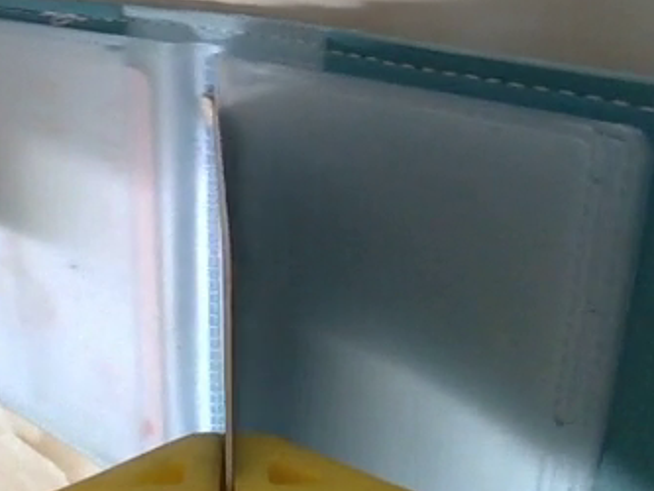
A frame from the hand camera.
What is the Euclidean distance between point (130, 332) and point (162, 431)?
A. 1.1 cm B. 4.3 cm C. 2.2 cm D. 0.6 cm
C. 2.2 cm

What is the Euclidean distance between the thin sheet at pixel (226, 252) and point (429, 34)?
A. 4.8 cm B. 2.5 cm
A. 4.8 cm

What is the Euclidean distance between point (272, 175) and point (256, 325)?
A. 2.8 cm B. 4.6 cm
A. 2.8 cm

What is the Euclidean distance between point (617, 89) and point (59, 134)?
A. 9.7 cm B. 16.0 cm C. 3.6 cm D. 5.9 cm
A. 9.7 cm

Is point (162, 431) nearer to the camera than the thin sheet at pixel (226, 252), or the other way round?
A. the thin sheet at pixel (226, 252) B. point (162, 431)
A. the thin sheet at pixel (226, 252)

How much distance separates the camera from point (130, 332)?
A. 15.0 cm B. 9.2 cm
A. 15.0 cm

